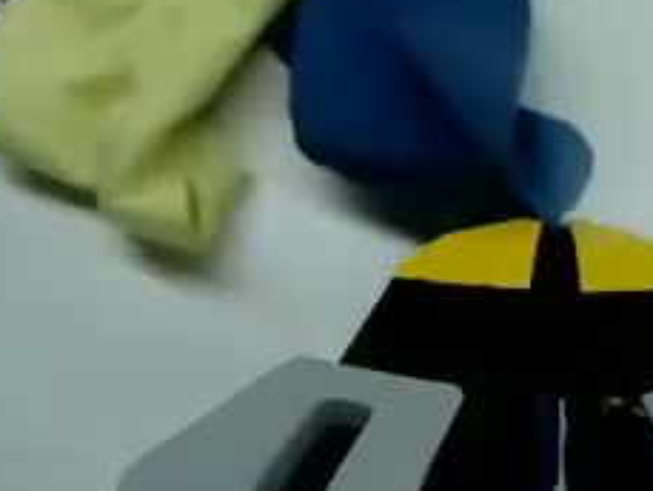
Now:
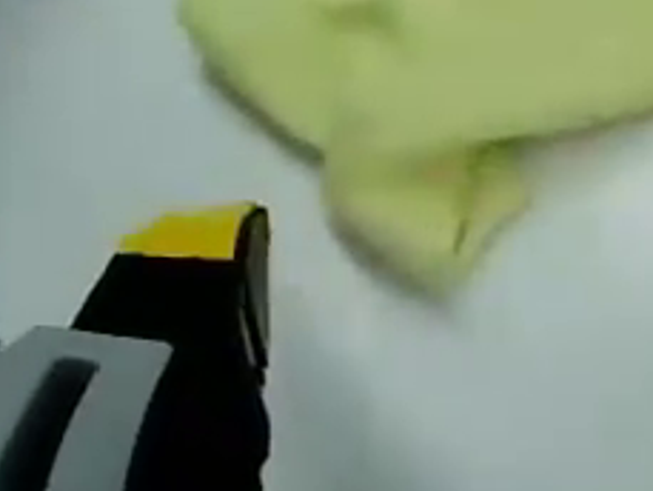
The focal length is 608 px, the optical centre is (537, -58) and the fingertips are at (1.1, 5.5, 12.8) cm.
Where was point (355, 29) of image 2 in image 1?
[114, 100]
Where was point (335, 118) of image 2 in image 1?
[99, 159]
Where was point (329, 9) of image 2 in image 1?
[89, 90]
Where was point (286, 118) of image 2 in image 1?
[82, 175]
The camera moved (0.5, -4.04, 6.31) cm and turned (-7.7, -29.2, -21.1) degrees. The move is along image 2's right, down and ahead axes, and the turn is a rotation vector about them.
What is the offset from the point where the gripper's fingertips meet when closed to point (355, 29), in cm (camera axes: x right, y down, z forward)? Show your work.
Match in image 1: (114, 100)
Lens distortion: too large to triangulate
Depth ~ 21.3 cm
Right of the camera ~ -6.7 cm
Down from the camera ~ 3.2 cm
Offset = (right, down, depth) - fingertips = (-6.7, 3.2, 21.3) - (1.1, 5.5, 12.8) = (-7.8, -2.3, 8.5) cm
Is that point where the fingertips would close? no
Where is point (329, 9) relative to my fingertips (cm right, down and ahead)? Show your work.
Match in image 1: (89, 90)
Lens distortion: too large to triangulate
Depth ~ 21.4 cm
Right of the camera ~ -7.7 cm
Down from the camera ~ 2.5 cm
Offset = (right, down, depth) - fingertips = (-7.7, 2.5, 21.4) - (1.1, 5.5, 12.8) = (-8.8, -3.0, 8.6) cm
Is that point where the fingertips would close? no
